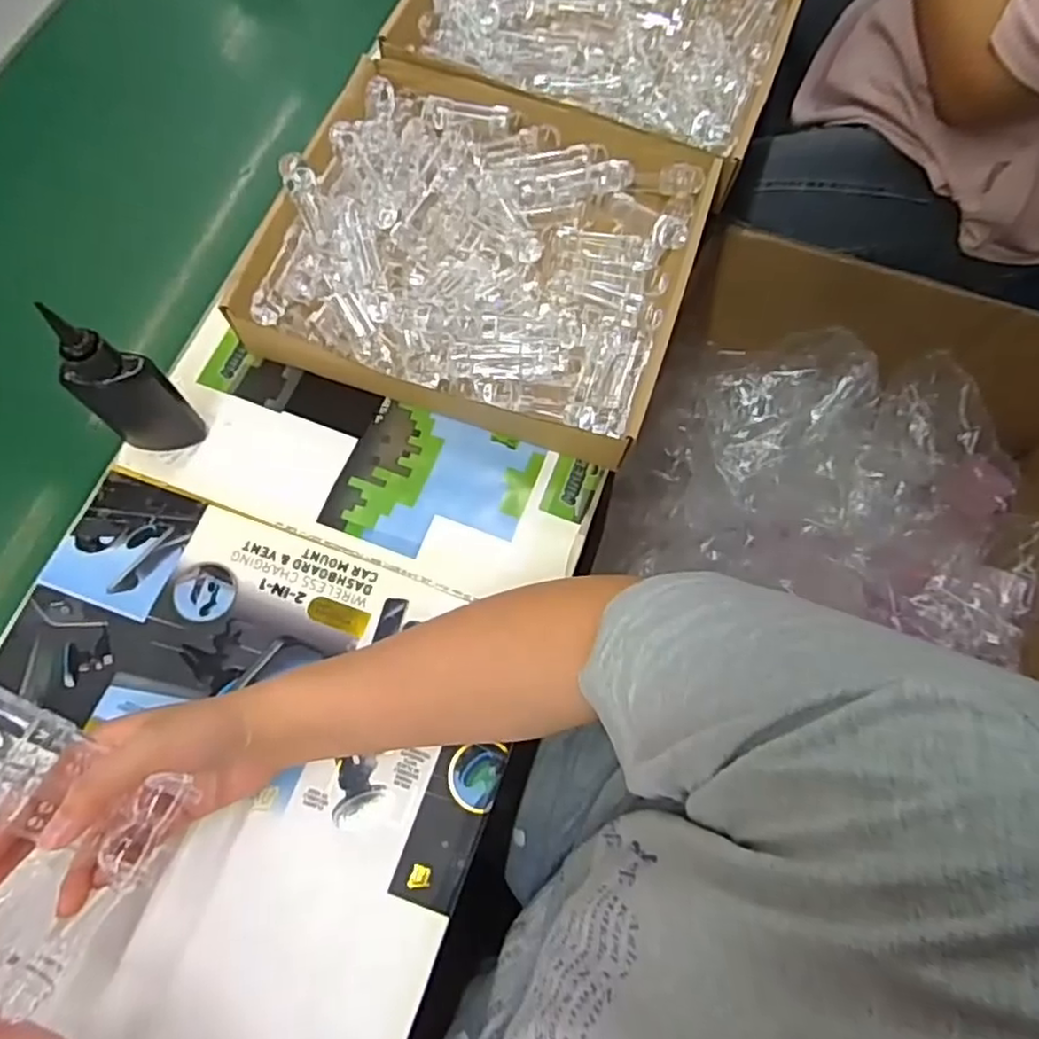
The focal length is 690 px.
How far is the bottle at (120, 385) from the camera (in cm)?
43.9
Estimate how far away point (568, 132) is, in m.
0.502
